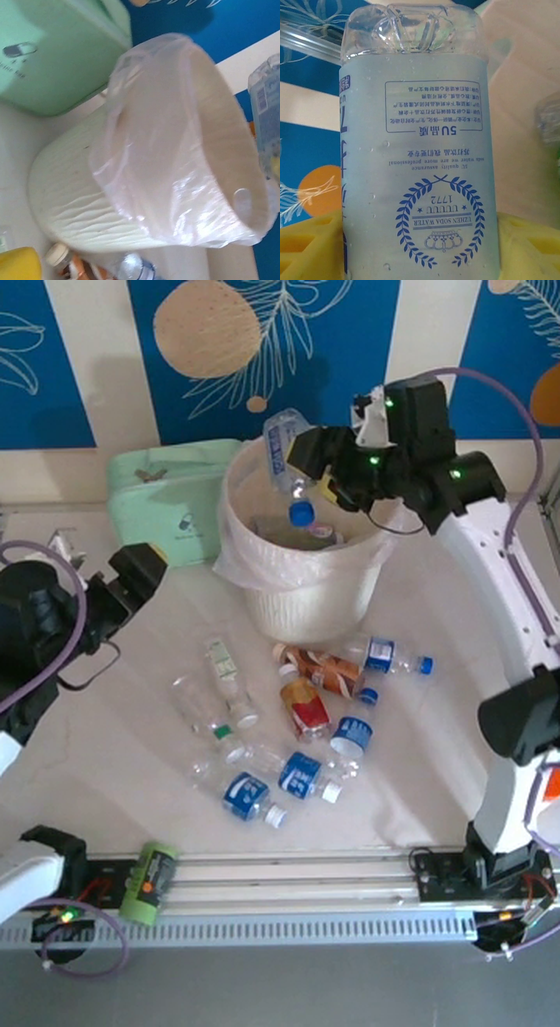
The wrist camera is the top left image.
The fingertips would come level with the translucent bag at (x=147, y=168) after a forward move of 155 mm.
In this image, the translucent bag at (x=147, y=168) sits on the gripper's left.
